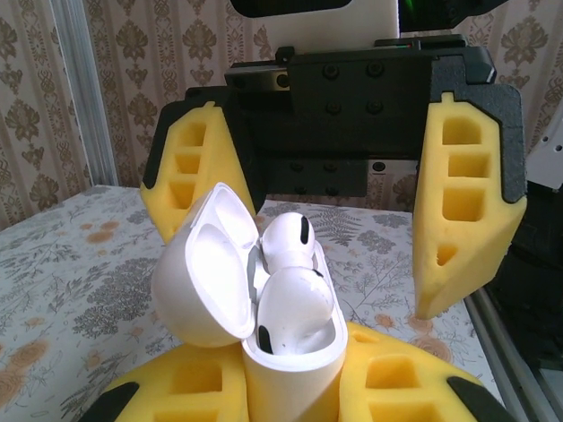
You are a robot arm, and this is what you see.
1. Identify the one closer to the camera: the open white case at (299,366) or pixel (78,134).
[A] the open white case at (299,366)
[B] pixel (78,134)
[A]
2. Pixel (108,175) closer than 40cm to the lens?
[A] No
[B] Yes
[A]
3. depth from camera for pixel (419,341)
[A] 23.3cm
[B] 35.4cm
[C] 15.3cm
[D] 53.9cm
[B]
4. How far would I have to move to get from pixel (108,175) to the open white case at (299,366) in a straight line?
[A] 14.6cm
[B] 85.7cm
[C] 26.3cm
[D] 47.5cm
[B]
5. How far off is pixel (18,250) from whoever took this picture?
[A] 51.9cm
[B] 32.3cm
[A]
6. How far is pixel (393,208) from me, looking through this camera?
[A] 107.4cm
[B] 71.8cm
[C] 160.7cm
[B]
